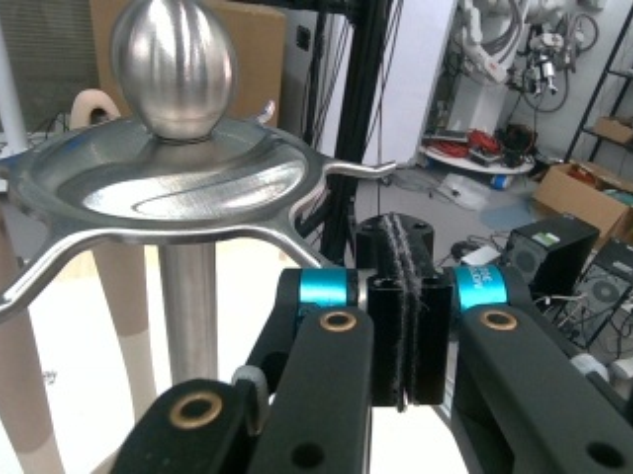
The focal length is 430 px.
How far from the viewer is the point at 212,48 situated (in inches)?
4.26

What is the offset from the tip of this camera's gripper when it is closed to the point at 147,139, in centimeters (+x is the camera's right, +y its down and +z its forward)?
(-6.4, -3.3, 1.1)

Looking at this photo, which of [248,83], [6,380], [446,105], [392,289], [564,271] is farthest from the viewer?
[446,105]

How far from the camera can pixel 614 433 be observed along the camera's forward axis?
0.151ft

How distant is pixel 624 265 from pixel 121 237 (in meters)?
1.771

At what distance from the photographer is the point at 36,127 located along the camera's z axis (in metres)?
2.350

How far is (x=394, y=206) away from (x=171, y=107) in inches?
91.50

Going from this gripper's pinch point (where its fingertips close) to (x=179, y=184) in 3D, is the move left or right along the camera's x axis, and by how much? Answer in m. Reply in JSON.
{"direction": "left", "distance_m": 0.051}

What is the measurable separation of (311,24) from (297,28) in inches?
5.13

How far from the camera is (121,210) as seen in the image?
102mm

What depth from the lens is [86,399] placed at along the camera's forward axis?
1.617 feet

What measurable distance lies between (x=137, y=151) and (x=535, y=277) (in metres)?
1.637

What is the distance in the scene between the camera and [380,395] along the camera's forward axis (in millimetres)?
86

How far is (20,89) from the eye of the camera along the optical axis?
7.366 feet

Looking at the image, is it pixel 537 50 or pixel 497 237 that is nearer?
pixel 497 237

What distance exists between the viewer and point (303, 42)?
2.174 meters

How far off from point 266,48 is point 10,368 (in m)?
1.923

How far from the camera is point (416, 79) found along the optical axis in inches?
88.50

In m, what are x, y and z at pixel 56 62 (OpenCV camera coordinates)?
(-1.308, -0.886, 2.251)

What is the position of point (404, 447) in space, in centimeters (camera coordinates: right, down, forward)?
(10.0, 23.8, 47.9)

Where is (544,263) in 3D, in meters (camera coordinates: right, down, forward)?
(0.820, 0.096, 1.484)

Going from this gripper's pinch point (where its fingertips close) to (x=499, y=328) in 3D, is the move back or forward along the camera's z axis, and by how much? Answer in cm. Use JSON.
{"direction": "back", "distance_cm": 4.5}

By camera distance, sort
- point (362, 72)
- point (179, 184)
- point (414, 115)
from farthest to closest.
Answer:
1. point (414, 115)
2. point (362, 72)
3. point (179, 184)

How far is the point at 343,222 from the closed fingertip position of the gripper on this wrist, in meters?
1.483

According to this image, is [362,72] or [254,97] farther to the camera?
[254,97]

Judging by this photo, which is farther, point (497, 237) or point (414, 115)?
point (414, 115)

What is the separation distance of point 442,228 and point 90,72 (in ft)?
6.656
